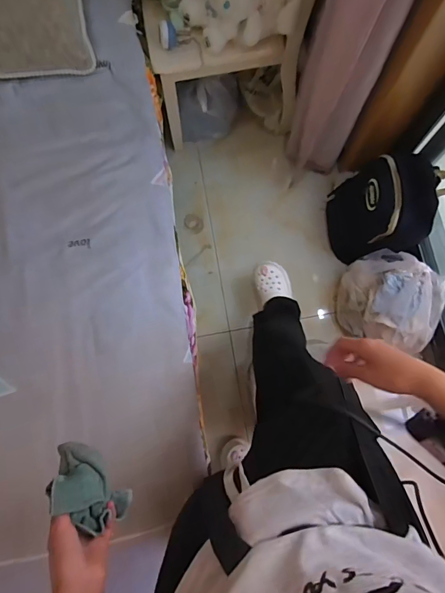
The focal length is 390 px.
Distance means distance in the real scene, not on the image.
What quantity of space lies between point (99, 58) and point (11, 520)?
0.981 metres

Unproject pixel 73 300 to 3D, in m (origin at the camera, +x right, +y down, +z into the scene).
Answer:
(-0.306, 0.007, 0.811)

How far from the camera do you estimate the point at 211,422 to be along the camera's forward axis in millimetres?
1260

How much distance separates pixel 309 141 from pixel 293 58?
0.223 metres

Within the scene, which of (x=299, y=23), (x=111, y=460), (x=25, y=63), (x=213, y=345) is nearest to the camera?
(x=111, y=460)

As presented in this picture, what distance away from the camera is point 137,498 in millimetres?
759

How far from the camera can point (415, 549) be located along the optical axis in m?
0.311

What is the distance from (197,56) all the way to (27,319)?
30.58 inches

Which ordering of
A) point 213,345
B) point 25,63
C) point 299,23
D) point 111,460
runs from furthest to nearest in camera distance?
1. point 213,345
2. point 299,23
3. point 25,63
4. point 111,460

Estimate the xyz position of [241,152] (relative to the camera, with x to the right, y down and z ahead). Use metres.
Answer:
(0.068, -0.512, 1.345)

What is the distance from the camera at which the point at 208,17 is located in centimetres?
92.4

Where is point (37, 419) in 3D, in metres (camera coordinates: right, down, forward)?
(-0.360, 0.238, 0.778)

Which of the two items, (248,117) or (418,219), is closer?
(418,219)

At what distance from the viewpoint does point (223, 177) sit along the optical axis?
135.5 centimetres

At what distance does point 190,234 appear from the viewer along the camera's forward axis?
1331 millimetres

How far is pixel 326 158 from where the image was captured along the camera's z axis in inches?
49.20

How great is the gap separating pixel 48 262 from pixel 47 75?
447mm

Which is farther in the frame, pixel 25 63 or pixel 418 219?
pixel 418 219

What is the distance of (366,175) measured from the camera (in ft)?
3.580

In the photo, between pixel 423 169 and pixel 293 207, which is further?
pixel 293 207

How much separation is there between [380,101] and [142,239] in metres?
0.698

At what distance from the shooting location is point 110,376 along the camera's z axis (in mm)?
799

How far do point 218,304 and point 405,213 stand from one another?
63.0 cm
